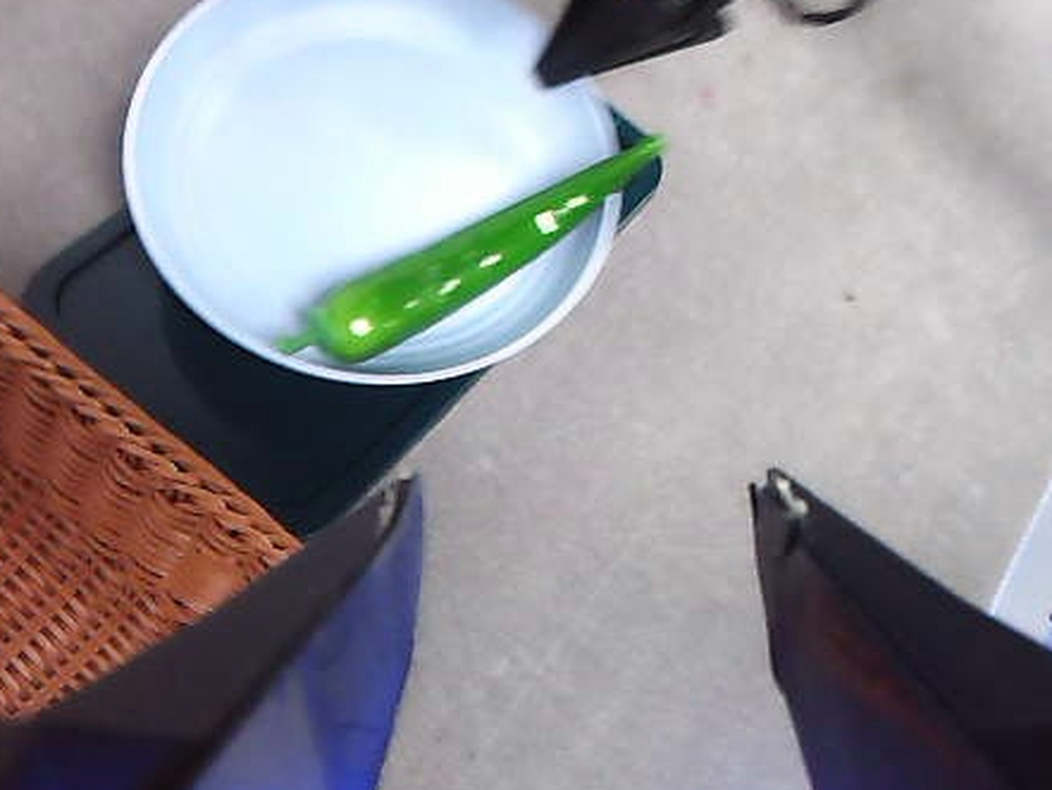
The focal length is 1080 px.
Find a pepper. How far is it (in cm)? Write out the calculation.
Pixel: (468, 261)
Edges: (293, 352), (628, 184)
Apparent size = sqrt((628 - 293)^2 + (352 - 184)^2) = 375 px
True size ≈ 17.5 cm
Distance from the camera = focal length * true size / apparent size = 1080 * 17.5 / 375 = 50.4 cm
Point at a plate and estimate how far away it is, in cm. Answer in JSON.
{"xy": [316, 101], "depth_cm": 51.5}
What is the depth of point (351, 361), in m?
0.444
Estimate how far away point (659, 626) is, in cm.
44.5
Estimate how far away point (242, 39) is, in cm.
51.0
